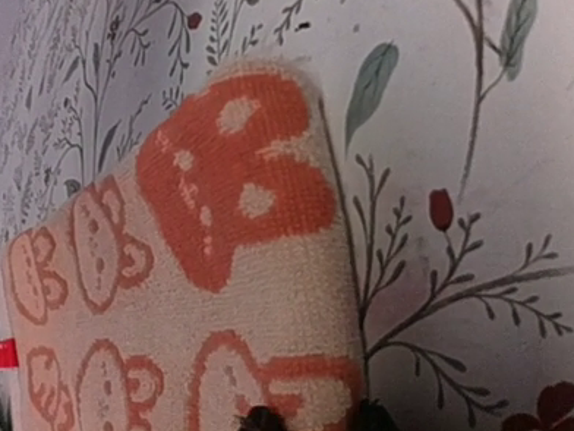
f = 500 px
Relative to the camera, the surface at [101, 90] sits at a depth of 24.3 cm.
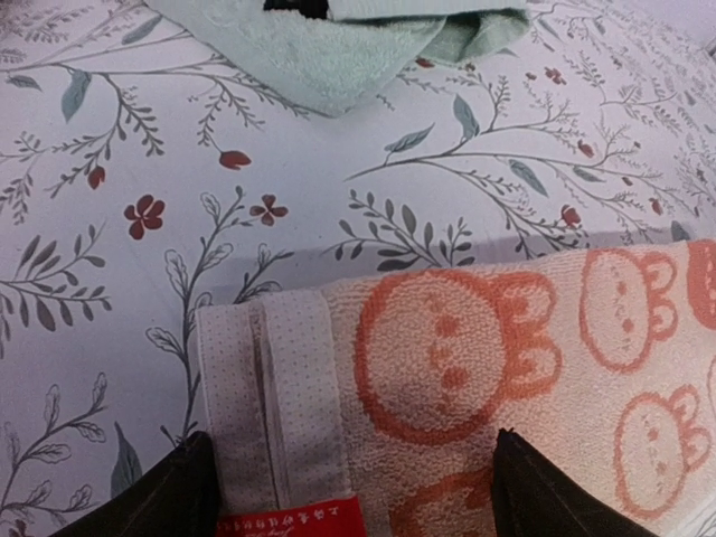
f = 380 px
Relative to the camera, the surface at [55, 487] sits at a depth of 8.0 cm.
